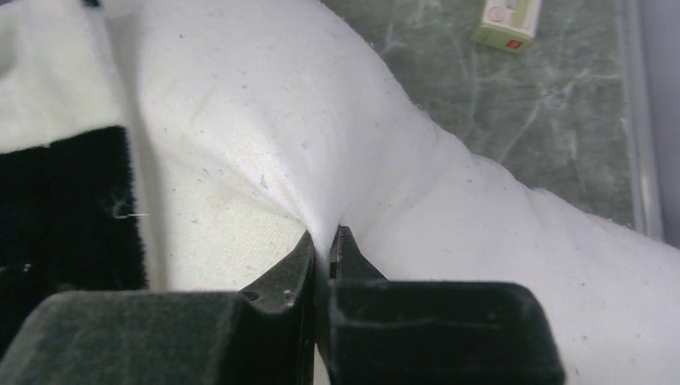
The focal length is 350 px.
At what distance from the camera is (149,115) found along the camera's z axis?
0.151 metres

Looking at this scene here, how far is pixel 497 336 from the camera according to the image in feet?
0.105

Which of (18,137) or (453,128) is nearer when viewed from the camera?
(18,137)

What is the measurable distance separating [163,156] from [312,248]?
0.089 meters

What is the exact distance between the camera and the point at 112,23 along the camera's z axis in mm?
153

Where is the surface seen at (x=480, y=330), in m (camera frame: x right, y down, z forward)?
(0.013, 0.013, 0.032)

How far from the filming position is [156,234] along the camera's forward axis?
160 millimetres

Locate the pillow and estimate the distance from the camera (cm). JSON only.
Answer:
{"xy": [257, 136], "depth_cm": 13.8}

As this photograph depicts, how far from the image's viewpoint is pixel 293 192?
132 mm

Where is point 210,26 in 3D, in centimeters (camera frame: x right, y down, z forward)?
(-5.8, -7.1, 14.8)

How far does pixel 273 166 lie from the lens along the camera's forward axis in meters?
0.135

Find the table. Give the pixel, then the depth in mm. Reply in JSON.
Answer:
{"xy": [513, 112], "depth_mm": 365}

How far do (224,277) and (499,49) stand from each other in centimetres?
36.8

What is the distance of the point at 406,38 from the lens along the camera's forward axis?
376 mm

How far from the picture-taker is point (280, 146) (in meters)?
0.136

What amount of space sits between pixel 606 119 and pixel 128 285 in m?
0.447

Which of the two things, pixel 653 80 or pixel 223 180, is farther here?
pixel 653 80

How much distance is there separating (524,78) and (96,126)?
15.14 inches

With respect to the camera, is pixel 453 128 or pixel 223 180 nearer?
pixel 223 180
